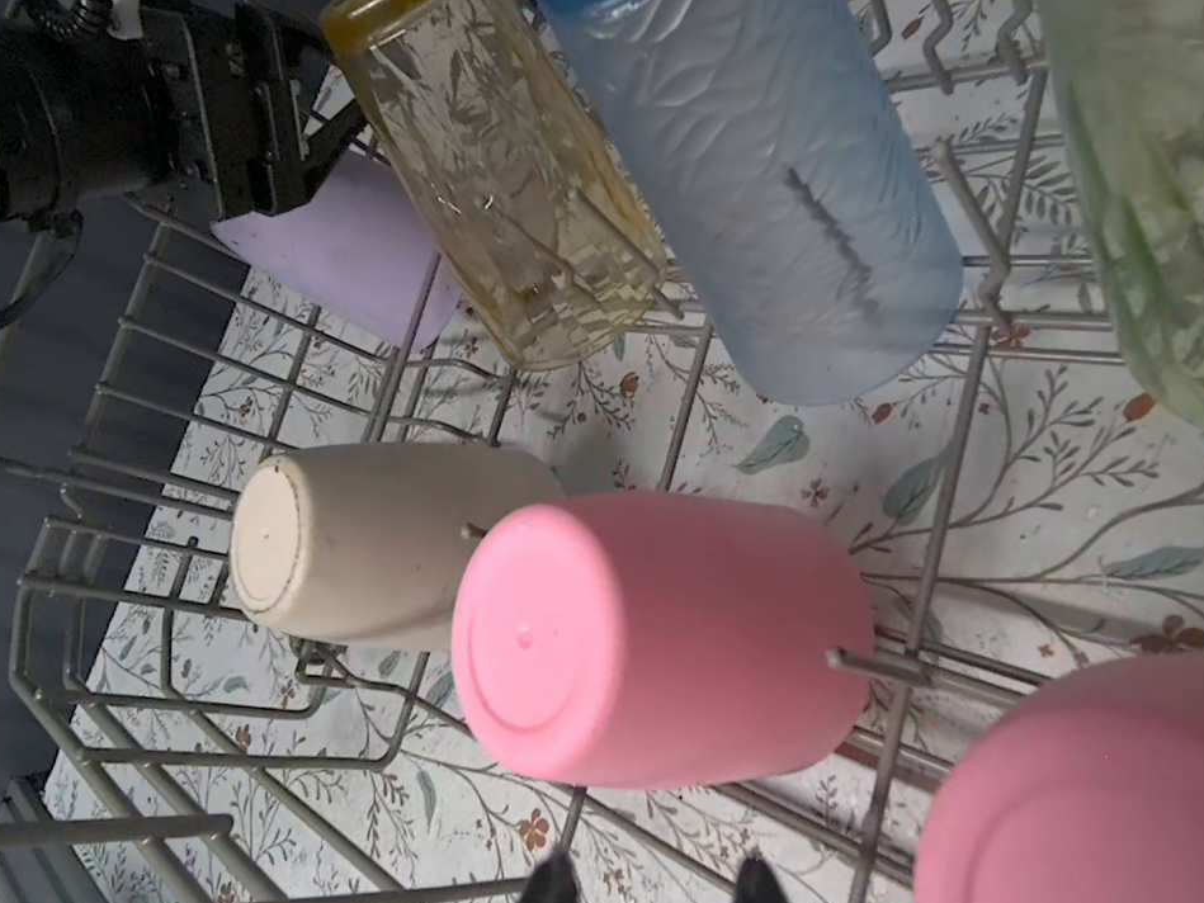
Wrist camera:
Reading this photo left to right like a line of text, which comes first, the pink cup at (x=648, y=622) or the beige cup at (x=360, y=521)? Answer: The beige cup.
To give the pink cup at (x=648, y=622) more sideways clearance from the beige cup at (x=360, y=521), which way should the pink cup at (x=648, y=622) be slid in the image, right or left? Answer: Right.
